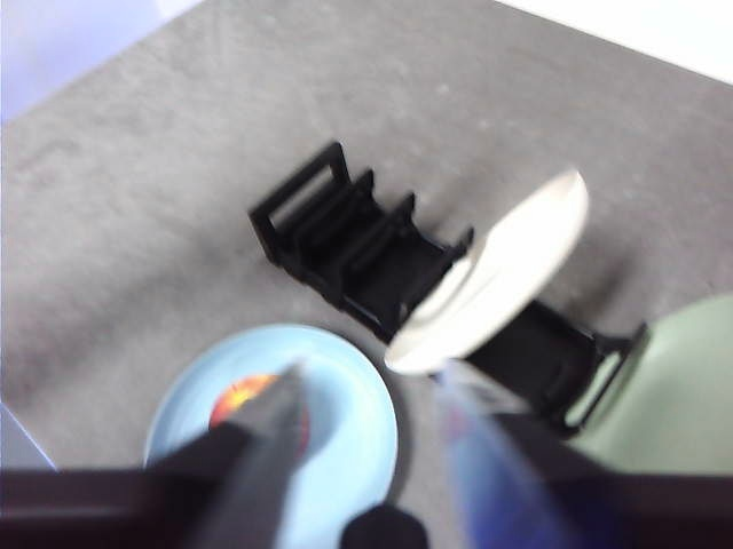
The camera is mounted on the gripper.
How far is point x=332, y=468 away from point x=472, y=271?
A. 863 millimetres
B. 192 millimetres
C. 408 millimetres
B
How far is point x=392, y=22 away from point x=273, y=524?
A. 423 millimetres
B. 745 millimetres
B
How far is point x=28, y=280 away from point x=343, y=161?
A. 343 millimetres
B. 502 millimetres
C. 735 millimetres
A
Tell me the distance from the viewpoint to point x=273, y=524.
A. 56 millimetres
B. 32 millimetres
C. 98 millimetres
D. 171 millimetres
C
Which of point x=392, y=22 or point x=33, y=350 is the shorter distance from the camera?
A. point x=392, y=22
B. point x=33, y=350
B
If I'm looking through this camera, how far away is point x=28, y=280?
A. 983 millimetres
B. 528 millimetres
B
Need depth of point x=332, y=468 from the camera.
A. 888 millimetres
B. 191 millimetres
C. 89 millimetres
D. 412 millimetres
D
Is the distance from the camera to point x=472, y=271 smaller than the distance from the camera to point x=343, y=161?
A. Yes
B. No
A
